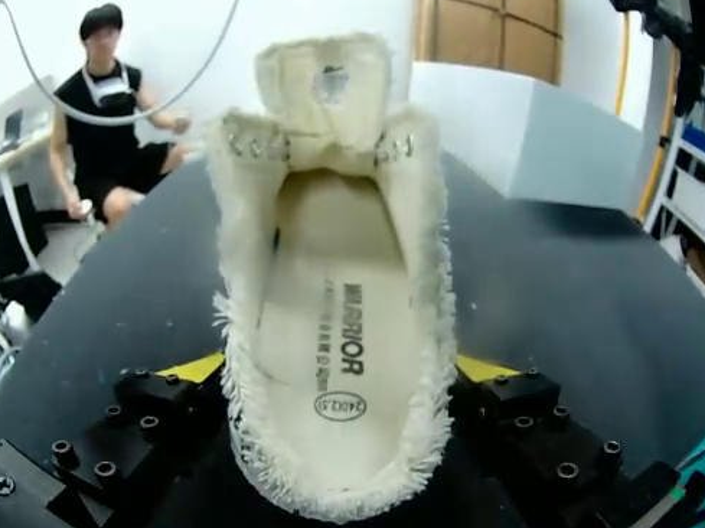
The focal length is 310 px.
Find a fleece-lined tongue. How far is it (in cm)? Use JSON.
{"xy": [302, 84], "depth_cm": 16.6}
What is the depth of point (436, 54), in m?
1.097
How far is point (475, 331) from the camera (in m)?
0.152
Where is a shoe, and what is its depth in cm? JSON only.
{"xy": [336, 308], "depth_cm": 13.1}
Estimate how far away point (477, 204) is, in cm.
29.0
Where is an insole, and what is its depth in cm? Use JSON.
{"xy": [336, 344], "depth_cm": 11.6}
